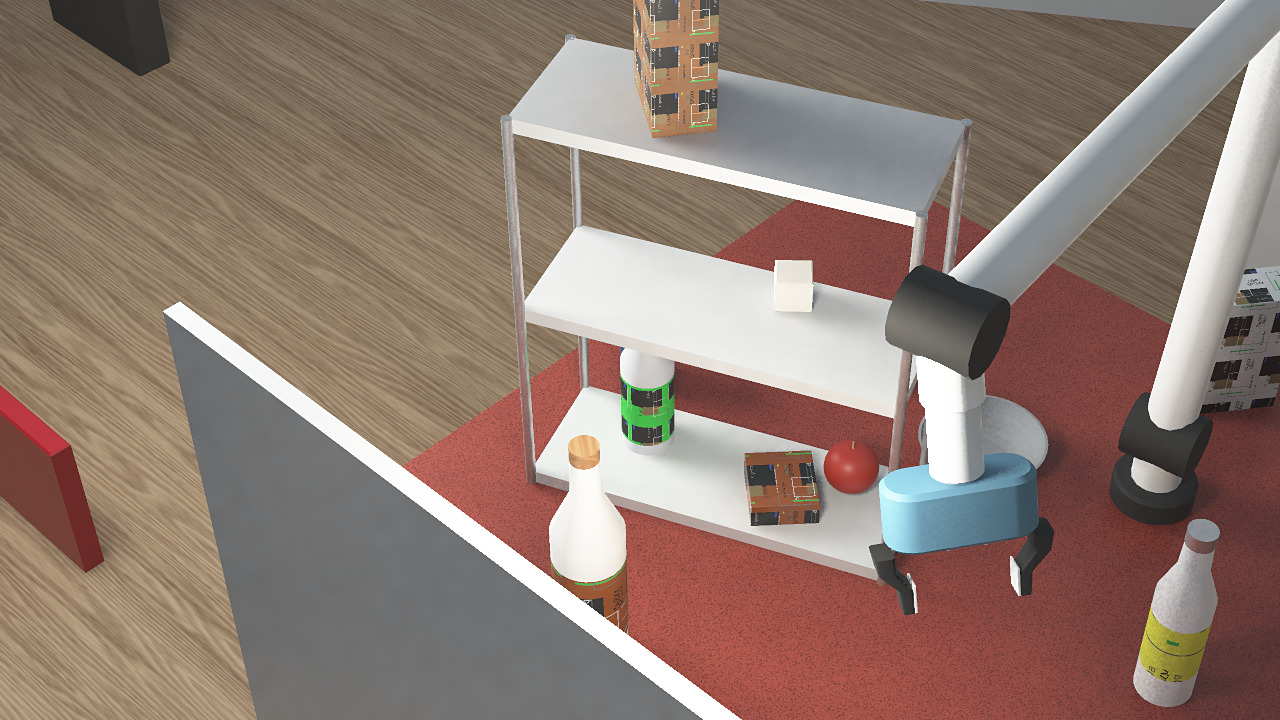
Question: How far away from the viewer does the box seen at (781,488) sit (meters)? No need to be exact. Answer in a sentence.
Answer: The camera is 2.2 metres from the box seen at (781,488).

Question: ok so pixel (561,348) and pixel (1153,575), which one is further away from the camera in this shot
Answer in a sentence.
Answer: Pixel (561,348) is the more distant one.

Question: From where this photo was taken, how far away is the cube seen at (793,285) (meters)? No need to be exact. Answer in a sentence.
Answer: I'd estimate 2.0 metres.

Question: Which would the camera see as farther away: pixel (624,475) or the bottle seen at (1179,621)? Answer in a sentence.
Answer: Pixel (624,475) is the more distant one.

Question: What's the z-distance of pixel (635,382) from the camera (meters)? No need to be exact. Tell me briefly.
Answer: Looks like 2.2 metres.

